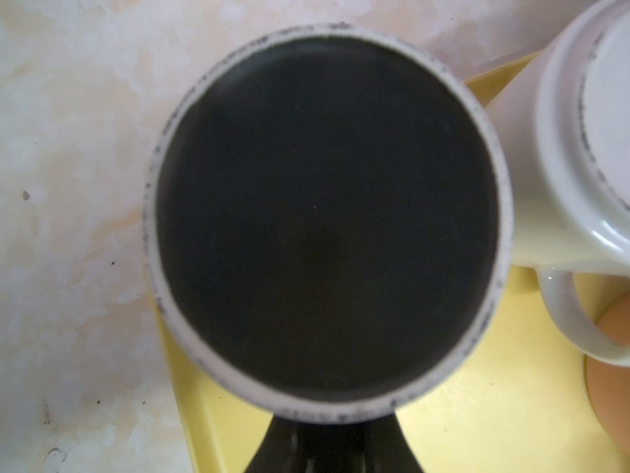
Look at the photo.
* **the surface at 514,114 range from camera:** 83 millimetres
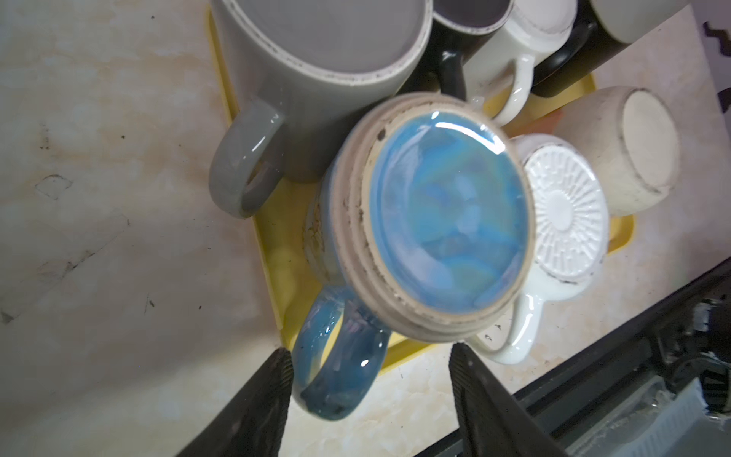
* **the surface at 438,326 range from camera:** 81 millimetres
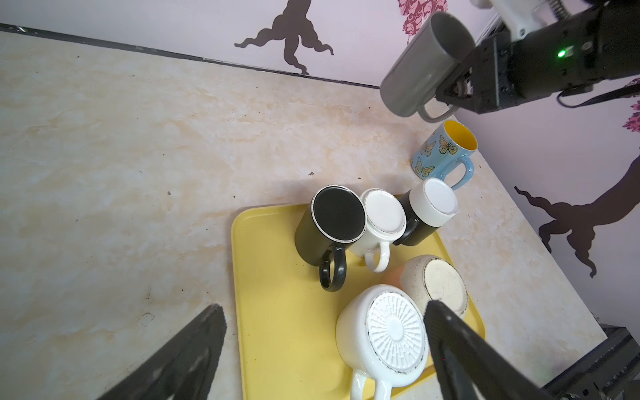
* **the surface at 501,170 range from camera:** 704 millimetres
